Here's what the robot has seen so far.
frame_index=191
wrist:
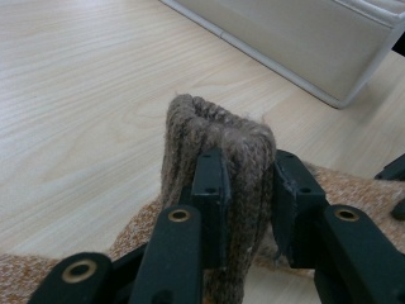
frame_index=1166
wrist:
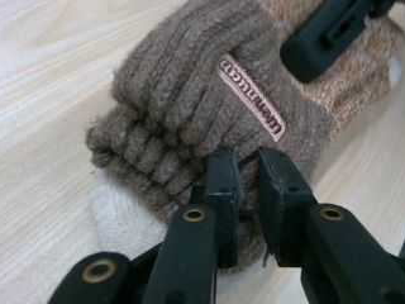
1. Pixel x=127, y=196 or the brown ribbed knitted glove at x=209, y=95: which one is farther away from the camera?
pixel x=127, y=196
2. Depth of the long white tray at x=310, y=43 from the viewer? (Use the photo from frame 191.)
0.279 metres
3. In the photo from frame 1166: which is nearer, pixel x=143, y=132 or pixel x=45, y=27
pixel x=143, y=132
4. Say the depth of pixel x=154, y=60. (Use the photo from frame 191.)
0.299 metres
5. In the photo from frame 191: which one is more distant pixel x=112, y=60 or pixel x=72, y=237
pixel x=112, y=60
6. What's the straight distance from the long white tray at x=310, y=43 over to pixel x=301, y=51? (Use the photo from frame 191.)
0.013 metres
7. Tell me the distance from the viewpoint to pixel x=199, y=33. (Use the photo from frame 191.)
0.354 metres
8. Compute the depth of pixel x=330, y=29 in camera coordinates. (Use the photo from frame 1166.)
0.119 metres
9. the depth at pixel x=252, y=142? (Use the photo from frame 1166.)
0.105 metres
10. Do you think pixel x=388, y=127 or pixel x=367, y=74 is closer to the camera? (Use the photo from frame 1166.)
pixel x=367, y=74
